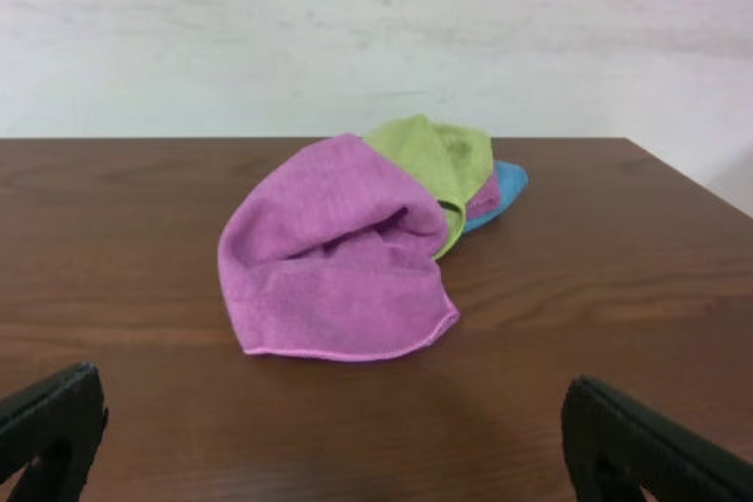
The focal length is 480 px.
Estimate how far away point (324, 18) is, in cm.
57.0
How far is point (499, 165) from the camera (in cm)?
46.5
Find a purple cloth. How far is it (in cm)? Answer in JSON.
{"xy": [333, 236], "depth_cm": 35.0}
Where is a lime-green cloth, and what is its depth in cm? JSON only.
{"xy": [441, 150], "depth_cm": 43.4}
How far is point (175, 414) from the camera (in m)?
0.280
